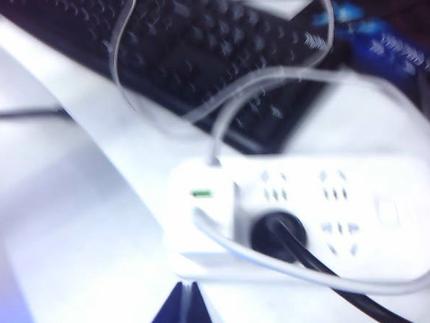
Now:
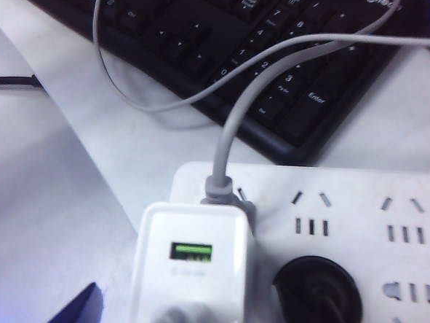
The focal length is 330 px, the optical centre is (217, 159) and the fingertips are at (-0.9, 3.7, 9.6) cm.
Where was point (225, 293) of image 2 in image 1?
[222, 210]
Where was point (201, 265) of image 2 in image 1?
[208, 199]
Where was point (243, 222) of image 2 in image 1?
[229, 178]
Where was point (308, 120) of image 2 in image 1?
[271, 128]
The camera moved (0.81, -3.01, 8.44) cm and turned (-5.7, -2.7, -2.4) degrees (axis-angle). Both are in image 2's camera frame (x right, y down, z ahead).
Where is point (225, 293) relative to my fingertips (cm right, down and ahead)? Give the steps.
Same point in image 1: (222, 210)
Lens distortion: small
Corrected for the turn = (222, 210) rotated by (5.7, 2.7, 2.4) degrees = (236, 177)
Parallax in y = 177 - 293 = -116 px
Pixels from centre = 177 - 159 = 18 px
Depth = (focal length * move down - pixels from centre * move ahead) / parallax = (330 * (-3.01) - 18 * 8.44) / (-116) = (-993.3 - 151.92) / (-116) = -1145.22 / (-116) = 9.9 cm
Right of the camera = (x - centre x) * depth / focal length = (225 - 217) * 9.9 / 330 = 0.2 cm
Down from the camera = (y - centre y) * depth / focal length = (293 - 159) * 9.9 / 330 = 4.0 cm
Offset = (right, down, depth) - fingertips = (0.2, 4.0, 9.9) - (-0.9, 3.7, 9.6) = (1.1, 0.3, 0.3) cm
Would closing now pinch that exact spot? yes
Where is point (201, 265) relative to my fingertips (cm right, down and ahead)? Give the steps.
Same point in image 1: (208, 199)
Lens distortion: small
Corrected for the turn = (208, 199) rotated by (5.7, 2.7, 2.4) degrees = (223, 166)
Parallax in y = 166 - 265 = -99 px
Pixels from centre = 166 - 159 = 7 px
Depth = (focal length * move down - pixels from centre * move ahead) / parallax = (330 * (-3.01) - 7 * 8.44) / (-99) = (-993.3 - 59.08) / (-99) = -1052.38 / (-99) = 10.6 cm
Right of the camera = (x - centre x) * depth / focal length = (201 - 217) * 10.6 / 330 = -0.5 cm
Down from the camera = (y - centre y) * depth / focal length = (265 - 159) * 10.6 / 330 = 3.4 cm
Offset = (right, down, depth) - fingertips = (-0.5, 3.4, 10.6) - (-0.9, 3.7, 9.6) = (0.4, -0.3, 1.0) cm
Would closing now pinch that exact spot? maybe
